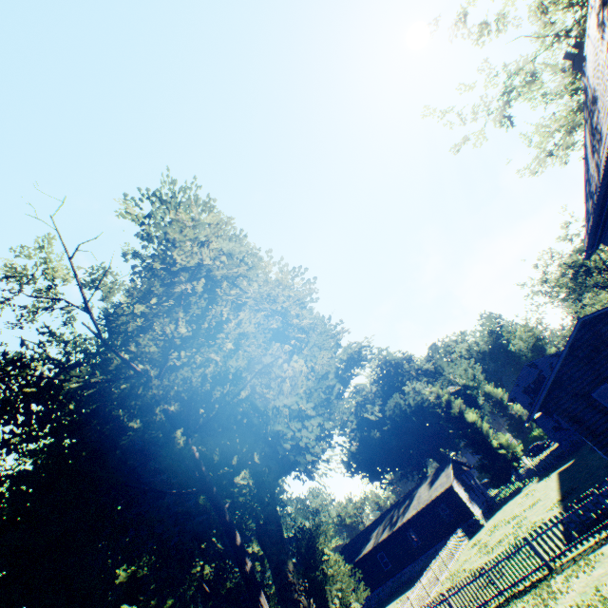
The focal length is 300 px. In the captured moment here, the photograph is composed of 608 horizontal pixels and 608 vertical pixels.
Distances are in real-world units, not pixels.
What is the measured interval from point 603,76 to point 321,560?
1018 inches

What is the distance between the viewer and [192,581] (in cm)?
4281

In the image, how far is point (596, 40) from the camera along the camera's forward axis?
8.05 metres

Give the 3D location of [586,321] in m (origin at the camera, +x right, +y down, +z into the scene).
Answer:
(17.07, 1.06, 18.36)

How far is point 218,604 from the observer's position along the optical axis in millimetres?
42406

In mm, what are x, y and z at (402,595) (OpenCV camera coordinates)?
(9764, 28914, 30188)

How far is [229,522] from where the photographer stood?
1146 cm

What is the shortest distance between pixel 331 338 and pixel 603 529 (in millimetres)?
29841

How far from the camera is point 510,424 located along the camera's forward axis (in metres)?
71.6

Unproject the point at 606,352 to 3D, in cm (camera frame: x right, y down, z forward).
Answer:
(1740, 281, 1748)

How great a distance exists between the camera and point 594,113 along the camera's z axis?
27.1ft

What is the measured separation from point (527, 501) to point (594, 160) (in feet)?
104

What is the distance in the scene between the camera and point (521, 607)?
11.9m

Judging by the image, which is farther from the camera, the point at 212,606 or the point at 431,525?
the point at 212,606

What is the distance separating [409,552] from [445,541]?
175 inches

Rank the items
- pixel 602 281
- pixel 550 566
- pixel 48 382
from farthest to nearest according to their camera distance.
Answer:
pixel 602 281 → pixel 550 566 → pixel 48 382

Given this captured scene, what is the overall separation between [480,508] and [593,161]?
129 ft

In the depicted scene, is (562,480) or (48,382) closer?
(48,382)

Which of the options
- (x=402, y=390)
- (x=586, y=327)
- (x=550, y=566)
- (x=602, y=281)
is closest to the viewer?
(x=550, y=566)

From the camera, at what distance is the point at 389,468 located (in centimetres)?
4762

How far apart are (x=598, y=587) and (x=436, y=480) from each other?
100 feet

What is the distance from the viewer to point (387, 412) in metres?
50.9

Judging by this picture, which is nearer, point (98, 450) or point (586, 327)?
point (98, 450)
